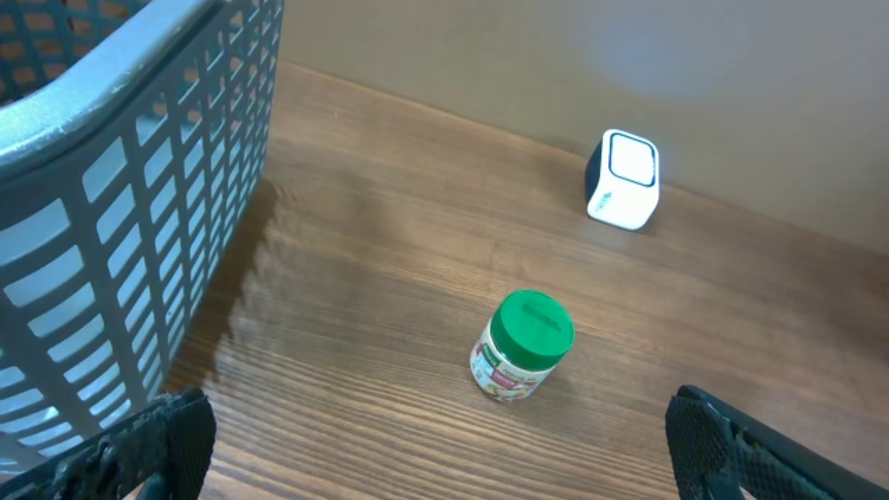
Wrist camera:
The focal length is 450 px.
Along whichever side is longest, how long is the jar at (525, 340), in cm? I'd guess 10.3cm.
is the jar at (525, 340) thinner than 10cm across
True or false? True
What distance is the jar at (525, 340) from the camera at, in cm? 35.4cm.
